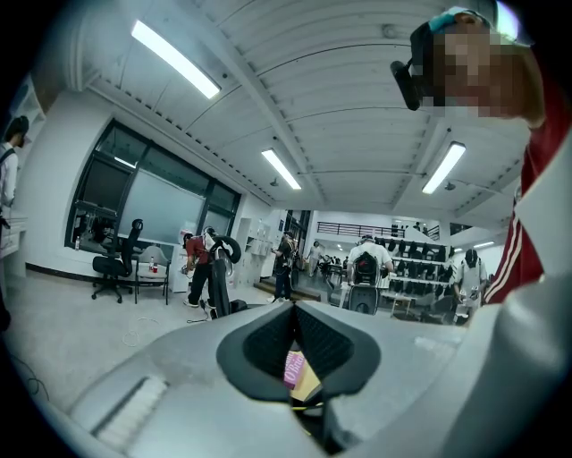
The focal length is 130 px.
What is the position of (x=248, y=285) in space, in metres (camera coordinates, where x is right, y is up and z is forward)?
(-1.064, -1.419, 3.355)

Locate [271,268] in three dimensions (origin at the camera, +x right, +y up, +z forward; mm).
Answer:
(-556, -1141, 4102)

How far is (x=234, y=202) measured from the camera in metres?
3.644

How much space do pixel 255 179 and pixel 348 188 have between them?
2.348 m

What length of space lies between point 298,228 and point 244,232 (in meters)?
2.133

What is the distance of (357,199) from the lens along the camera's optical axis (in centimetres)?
329.3

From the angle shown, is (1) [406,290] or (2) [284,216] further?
(2) [284,216]

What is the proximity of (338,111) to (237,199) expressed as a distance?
3241 millimetres

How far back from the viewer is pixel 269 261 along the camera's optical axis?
13.142 ft

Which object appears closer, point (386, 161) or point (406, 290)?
point (386, 161)

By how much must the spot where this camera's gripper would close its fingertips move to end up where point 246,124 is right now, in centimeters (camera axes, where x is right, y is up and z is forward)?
(-65.3, 167.6, 155.4)

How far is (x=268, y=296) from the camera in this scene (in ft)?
9.781

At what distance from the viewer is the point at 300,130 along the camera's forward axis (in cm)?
165.3

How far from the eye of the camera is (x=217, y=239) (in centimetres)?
65.0

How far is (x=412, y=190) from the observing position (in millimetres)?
2142

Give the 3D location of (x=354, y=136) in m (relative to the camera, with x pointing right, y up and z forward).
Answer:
(0.901, 1.327, 1.525)

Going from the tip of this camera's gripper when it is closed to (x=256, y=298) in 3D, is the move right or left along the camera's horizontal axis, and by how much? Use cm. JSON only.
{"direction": "left", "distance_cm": 70.7}

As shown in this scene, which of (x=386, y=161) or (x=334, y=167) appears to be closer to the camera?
(x=386, y=161)

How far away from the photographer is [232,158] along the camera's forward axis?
2.575 m

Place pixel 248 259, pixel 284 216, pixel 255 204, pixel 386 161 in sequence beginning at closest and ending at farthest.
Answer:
pixel 386 161 → pixel 248 259 → pixel 255 204 → pixel 284 216

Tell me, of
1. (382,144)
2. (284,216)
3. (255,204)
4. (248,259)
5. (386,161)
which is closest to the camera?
(382,144)

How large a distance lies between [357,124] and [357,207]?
2335 mm

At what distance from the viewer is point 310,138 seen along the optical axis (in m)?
1.766

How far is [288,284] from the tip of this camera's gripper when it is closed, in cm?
297.8

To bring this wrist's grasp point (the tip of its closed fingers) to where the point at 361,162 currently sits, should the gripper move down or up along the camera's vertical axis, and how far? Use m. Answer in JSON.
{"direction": "up", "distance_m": 1.243}

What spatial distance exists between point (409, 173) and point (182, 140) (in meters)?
4.055

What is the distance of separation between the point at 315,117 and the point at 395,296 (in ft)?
10.411
